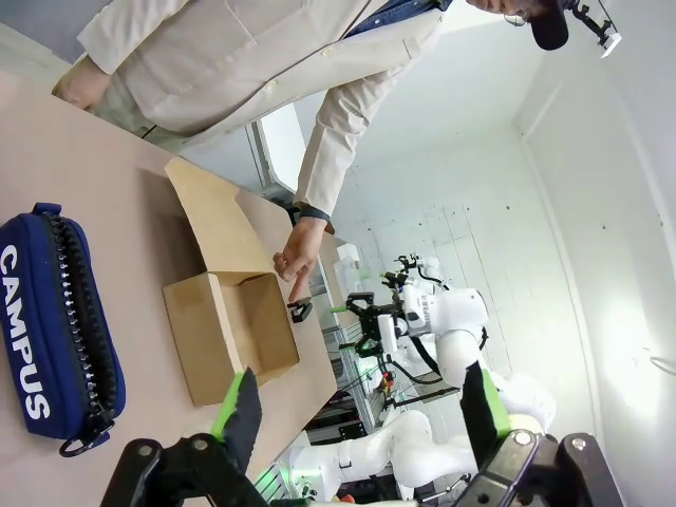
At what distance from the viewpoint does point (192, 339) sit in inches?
19.98

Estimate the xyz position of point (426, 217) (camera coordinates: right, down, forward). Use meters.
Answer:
(0.771, -0.372, 3.304)

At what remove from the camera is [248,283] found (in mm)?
749

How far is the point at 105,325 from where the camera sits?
11.38 inches

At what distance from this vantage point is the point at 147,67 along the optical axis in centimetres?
53.1

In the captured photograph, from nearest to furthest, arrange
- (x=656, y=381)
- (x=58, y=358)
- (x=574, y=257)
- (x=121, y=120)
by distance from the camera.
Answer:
(x=58, y=358)
(x=121, y=120)
(x=656, y=381)
(x=574, y=257)

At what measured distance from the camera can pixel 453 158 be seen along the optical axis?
326.5 cm

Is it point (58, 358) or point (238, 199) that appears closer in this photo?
point (58, 358)

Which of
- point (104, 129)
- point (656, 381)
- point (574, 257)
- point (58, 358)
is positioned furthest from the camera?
point (574, 257)

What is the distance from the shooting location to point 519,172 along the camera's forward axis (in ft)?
10.370

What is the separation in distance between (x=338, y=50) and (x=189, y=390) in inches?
22.85

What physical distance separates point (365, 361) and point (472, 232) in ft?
5.780

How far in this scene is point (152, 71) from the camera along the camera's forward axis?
0.537 metres

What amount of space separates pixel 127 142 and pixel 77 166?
5.21 inches

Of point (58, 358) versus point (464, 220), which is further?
point (464, 220)

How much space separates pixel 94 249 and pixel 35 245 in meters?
0.165

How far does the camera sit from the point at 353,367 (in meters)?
1.948

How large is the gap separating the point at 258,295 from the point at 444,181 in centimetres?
286.9

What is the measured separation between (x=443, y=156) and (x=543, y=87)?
115.2 centimetres

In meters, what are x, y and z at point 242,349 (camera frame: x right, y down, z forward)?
(-0.180, 0.167, 0.685)

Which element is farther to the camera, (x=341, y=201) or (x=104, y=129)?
(x=341, y=201)

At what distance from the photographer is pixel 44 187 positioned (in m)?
0.345

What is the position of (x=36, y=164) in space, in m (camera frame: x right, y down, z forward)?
(-0.350, -0.110, 0.334)
